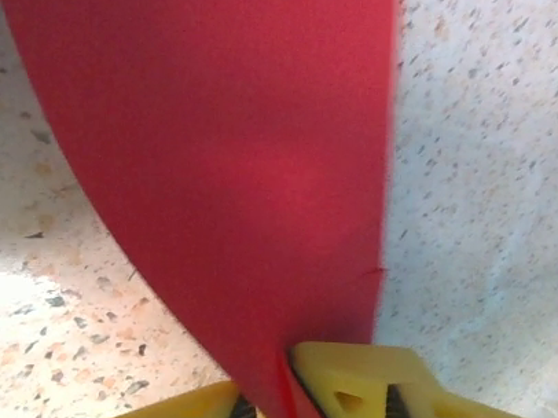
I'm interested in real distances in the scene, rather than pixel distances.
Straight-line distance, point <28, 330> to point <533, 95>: 0.18 m.
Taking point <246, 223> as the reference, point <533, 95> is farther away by 0.06 m.
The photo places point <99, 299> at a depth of 0.12 m.
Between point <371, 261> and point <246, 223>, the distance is 0.05 m.
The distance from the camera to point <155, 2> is 0.10 m.
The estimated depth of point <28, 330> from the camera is 0.12 m.
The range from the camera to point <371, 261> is 0.17 m.
